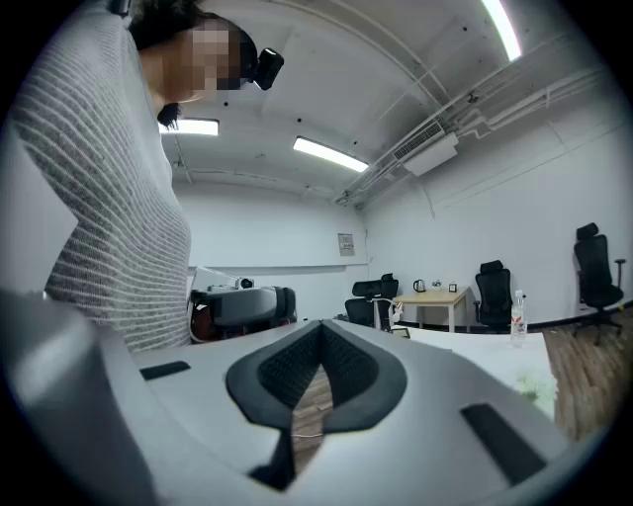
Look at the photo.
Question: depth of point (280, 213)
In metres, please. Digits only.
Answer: 2.973

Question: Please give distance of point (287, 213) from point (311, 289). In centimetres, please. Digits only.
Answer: 163.1

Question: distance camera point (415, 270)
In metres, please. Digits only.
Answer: 2.613

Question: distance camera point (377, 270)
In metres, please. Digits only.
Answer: 3.506

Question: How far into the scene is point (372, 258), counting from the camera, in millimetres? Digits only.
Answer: 3669

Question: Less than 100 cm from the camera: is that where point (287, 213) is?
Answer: No

